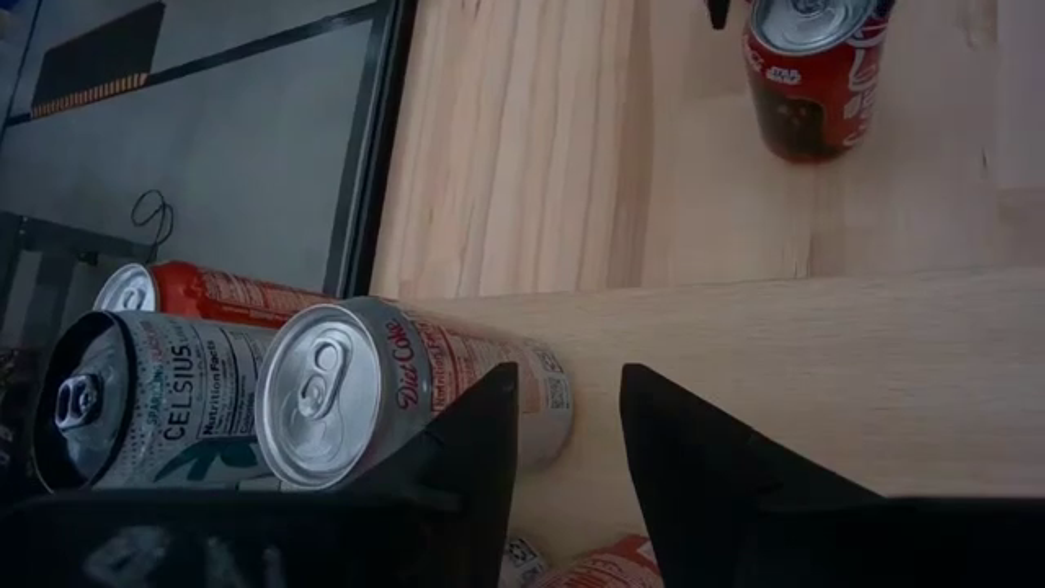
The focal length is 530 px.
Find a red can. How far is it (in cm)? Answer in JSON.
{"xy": [813, 40], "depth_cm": 25.4}
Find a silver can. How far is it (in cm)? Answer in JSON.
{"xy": [371, 365], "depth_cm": 14.7}
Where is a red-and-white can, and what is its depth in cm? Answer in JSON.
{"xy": [180, 288], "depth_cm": 21.2}
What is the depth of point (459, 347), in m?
0.177
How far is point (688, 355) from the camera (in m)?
0.228
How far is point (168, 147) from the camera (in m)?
2.511
